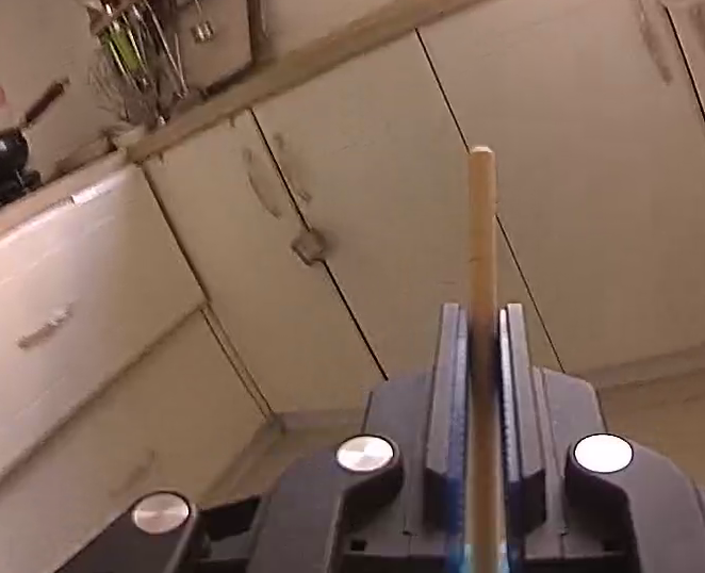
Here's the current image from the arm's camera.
Query: Using depth, how far is the spot at (290, 109) from the spot at (74, 307)? Answer in millimeters.
Result: 552 mm
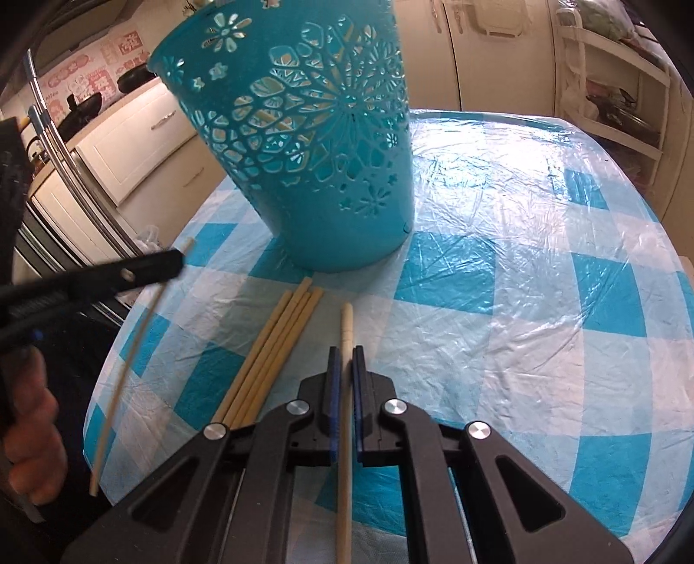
Query: Using depth, how far is the spot at (223, 431) from the spot at (396, 223)? Answer in millimeters.
Result: 135 mm
